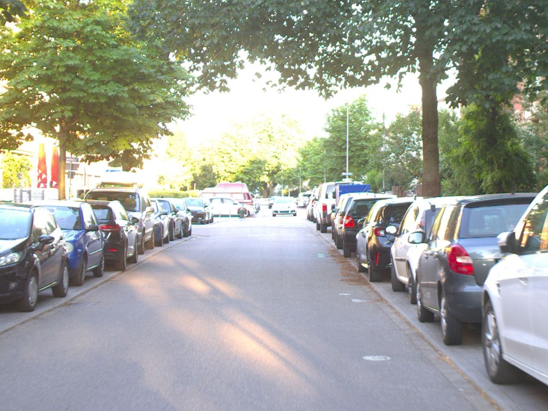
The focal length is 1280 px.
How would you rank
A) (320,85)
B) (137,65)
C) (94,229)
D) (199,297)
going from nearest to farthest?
(199,297)
(94,229)
(320,85)
(137,65)

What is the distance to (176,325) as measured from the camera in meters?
15.4

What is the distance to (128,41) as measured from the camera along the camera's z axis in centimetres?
3595

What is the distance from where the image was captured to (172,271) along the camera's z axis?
26273mm

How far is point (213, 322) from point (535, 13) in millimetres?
9905

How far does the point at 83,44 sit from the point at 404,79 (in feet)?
33.5

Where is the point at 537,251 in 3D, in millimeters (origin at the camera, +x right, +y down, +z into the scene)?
(1903, 334, 9208)

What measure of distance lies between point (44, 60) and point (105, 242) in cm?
1145

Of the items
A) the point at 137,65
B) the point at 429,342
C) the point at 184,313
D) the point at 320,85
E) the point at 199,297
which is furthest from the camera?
the point at 137,65

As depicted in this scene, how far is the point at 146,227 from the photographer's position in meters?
32.2

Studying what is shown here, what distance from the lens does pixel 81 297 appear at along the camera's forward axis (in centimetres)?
2024

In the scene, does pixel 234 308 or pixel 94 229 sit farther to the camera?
pixel 94 229

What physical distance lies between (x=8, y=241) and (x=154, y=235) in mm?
15222

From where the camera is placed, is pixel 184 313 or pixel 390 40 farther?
pixel 390 40

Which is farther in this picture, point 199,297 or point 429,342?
point 199,297

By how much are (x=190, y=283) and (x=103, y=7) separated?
13388mm

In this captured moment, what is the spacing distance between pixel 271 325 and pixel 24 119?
20381 millimetres

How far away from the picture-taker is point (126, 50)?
3343 cm

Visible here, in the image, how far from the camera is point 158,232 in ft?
110

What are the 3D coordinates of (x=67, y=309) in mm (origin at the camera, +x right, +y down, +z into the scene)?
(-2981, 1494, 18546)

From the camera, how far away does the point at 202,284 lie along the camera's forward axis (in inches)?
886

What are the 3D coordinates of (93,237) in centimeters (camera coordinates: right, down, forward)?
(-313, 56, 2227)

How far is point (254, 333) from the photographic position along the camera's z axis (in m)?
14.4
